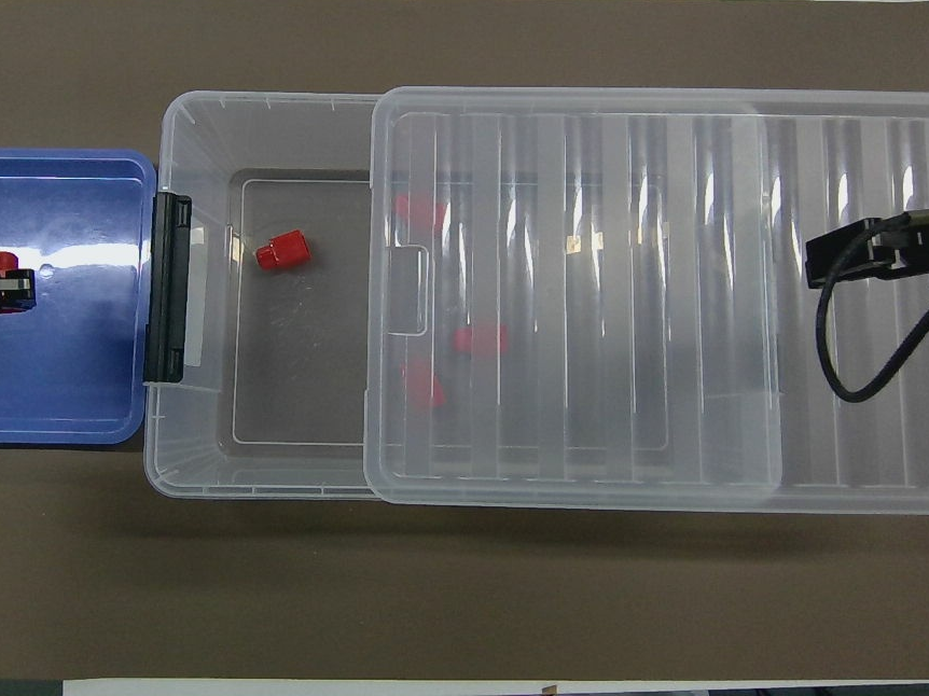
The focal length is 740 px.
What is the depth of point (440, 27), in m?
0.893
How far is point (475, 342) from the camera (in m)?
0.680
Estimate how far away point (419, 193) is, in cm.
69.5
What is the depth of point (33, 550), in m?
0.818
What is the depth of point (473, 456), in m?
0.670
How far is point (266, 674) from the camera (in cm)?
81.2
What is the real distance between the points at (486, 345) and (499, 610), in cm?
33.3
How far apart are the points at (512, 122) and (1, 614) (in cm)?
75.7
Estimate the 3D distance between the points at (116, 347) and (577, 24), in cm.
66.5
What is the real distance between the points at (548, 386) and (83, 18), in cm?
70.0
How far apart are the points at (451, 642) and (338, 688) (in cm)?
13.3
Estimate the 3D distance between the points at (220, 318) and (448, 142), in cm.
34.1
